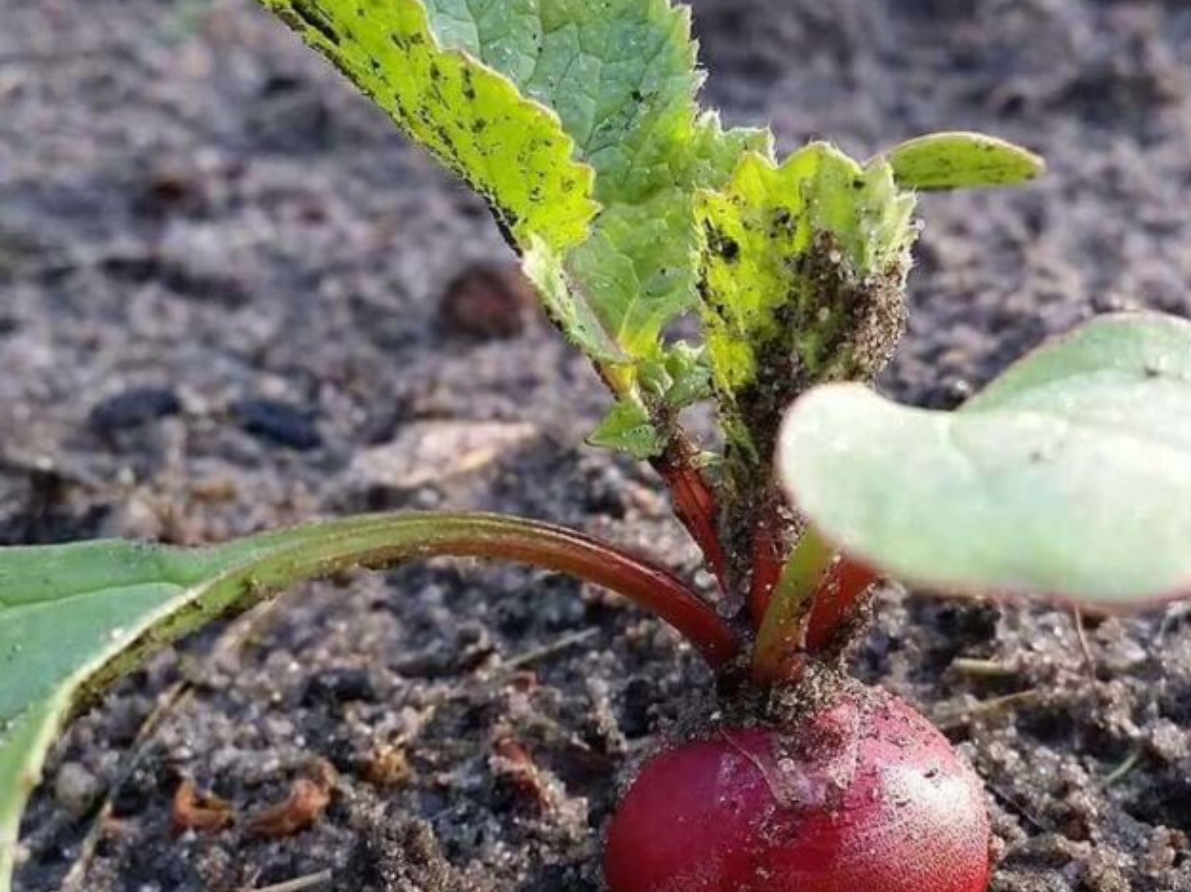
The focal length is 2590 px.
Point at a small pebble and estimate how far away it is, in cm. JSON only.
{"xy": [488, 302], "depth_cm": 28.1}
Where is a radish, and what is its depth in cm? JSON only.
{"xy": [805, 845], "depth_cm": 16.7}
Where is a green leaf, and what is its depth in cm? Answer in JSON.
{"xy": [799, 281], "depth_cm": 16.6}
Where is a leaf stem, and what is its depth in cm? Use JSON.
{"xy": [500, 544], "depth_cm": 17.3}
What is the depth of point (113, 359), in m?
0.277
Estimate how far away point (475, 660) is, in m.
0.214
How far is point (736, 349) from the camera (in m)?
0.169
